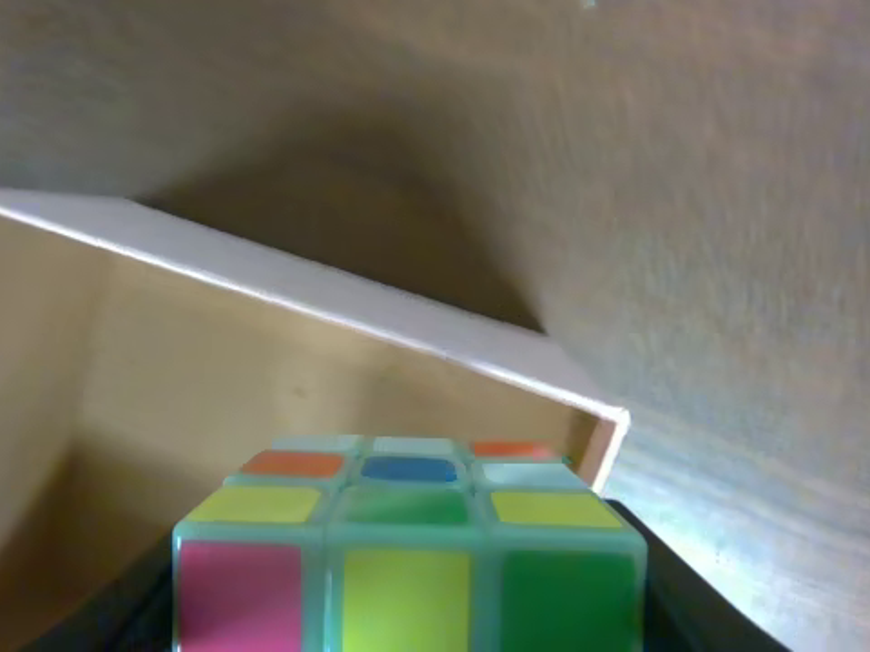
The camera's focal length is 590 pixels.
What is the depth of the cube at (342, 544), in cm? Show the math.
True span ≈ 5.4 cm
Edge pixels: (173, 544), (644, 544)
Span in the image = 644 - 173 = 471 px
Distance from the camera = focal length · true span / span in the image = 590 · 5.4 / 471 = 6.8 cm
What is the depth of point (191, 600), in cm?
6.9
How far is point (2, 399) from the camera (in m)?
0.194
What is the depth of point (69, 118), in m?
0.243
